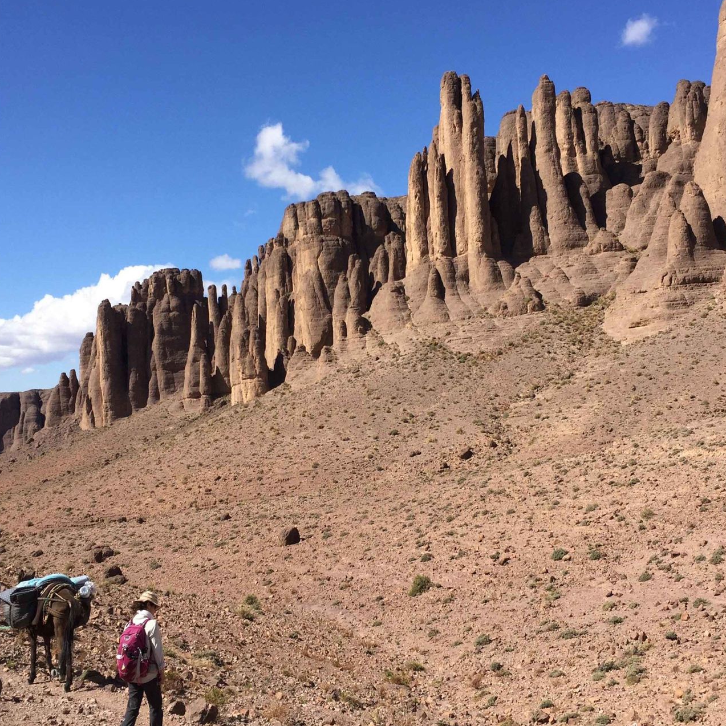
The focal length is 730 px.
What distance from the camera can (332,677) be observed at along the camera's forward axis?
716 inches

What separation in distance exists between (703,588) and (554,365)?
32.3 m

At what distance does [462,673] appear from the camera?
19.3m

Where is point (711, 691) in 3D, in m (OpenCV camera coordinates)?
(7.07, 6.67, 14.80)

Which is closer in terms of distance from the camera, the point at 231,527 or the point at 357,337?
the point at 231,527

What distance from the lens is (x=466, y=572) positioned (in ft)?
87.7

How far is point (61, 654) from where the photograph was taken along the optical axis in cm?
1302

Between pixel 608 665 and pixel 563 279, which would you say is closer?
pixel 608 665

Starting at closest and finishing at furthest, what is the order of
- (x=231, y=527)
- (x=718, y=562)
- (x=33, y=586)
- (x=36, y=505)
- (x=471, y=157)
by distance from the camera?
(x=33, y=586)
(x=718, y=562)
(x=231, y=527)
(x=36, y=505)
(x=471, y=157)

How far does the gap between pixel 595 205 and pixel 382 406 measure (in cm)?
2993

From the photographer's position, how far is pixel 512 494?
110 ft

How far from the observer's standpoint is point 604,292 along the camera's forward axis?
59641mm

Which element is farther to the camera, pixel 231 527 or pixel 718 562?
pixel 231 527

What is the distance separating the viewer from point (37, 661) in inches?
559

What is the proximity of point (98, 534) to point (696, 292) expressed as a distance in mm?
42373

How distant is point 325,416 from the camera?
56438 millimetres

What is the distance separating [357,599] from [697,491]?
13107 mm

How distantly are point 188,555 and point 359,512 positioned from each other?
8.88 metres

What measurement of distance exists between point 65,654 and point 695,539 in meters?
18.9

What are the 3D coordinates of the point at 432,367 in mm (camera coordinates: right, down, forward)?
(5462, 367, 57633)

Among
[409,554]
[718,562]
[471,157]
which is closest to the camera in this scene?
[718,562]

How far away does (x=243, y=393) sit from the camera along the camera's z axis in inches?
3146

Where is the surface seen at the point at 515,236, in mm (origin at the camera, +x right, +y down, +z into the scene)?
(14237, -11770, 68766)
